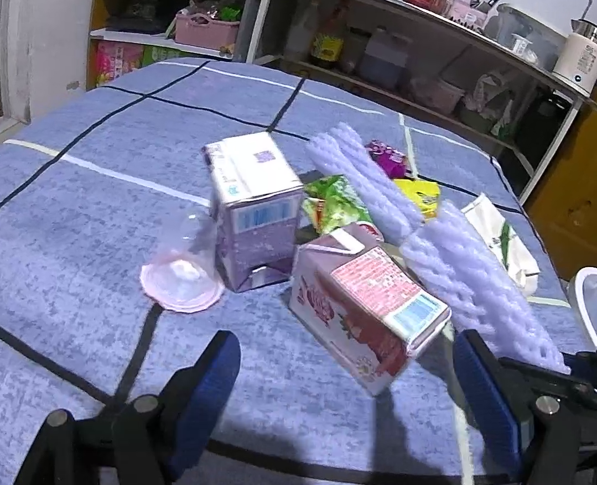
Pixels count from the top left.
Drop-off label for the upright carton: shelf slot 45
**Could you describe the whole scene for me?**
A table covered with a blue cloth with dark and white lines holds an upright carton, another carton on its side, purple bubbly pieces and a few colourful wrappers. Behind it are metal-framed shelves filled with containers and household items. Two dark gripper fingers reach in from the bottom of the view.

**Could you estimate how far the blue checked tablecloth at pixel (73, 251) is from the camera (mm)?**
176

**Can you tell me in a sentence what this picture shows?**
Two small drink cartons, some purple bubbly foam-like pieces and several wrappers lie on a blue cloth with dark and white lines, with gripper fingers in the foreground.

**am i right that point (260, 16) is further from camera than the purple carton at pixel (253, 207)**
Yes

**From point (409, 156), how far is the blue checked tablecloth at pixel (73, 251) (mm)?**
364

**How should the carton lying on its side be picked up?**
Grip it gently by its two opposite sides so the carton isn't crushed.

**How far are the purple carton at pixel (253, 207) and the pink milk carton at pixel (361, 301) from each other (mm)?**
61

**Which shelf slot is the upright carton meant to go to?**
It should go to shelf slot 45.

